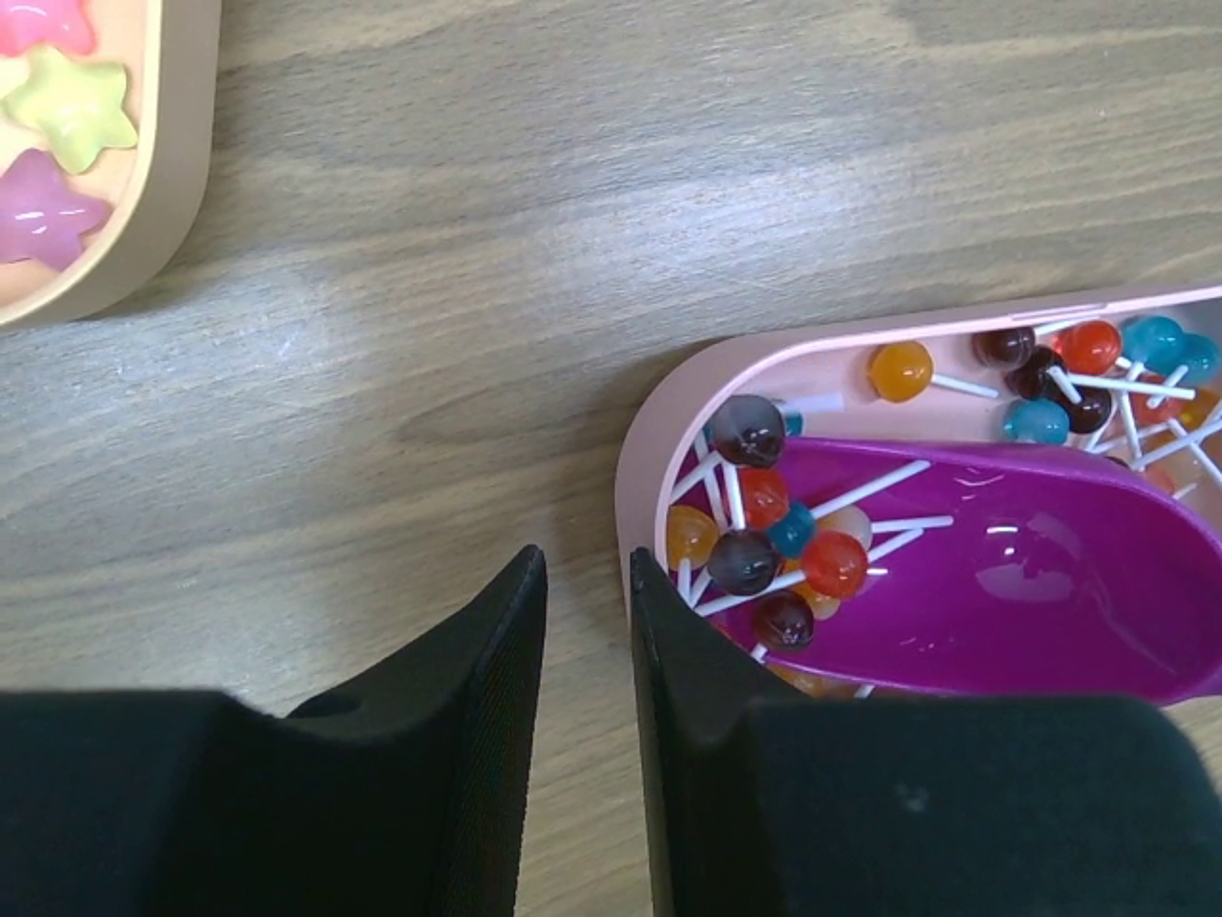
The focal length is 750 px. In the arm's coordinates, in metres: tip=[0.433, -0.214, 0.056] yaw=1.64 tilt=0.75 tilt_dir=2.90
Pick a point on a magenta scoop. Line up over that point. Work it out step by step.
Magenta scoop: pixel (1072, 581)
Where the gripper would land: (549, 519)
Offset right in the image ≈ 0.116 m
Offset up in the image ≈ -0.012 m
Image right, in the arm's axes = (cos(yaw), sin(yaw)) = (cos(1.64), sin(1.64)) = (-0.069, 0.998)
Image up, in the arm's axes = (-sin(yaw), cos(yaw)) = (-0.998, -0.069)
Move = offset right * image right + offset up * image up = 0.116 * (-0.069, 0.998) + (-0.012) * (-0.998, -0.069) = (0.004, 0.117) m
Goal = tip + move = (0.433, -0.214) + (0.004, 0.117) = (0.437, -0.097) m
Distance to move = sqrt(0.004^2 + 0.117^2) = 0.117 m
Lined up before moving (within 0.02 m)? 0.117 >= 0.02, so no
